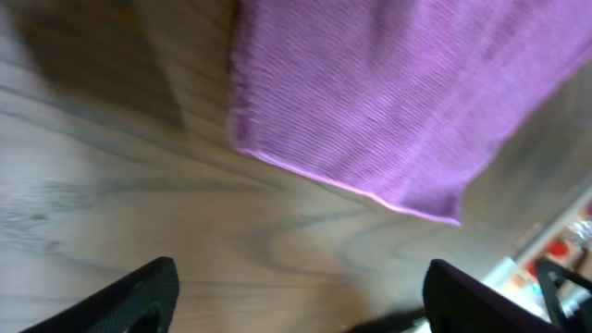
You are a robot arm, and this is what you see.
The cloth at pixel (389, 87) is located 11 centimetres from the end effector's fingertips.
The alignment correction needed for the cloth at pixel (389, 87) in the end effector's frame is 5 centimetres to the right and 4 centimetres up.
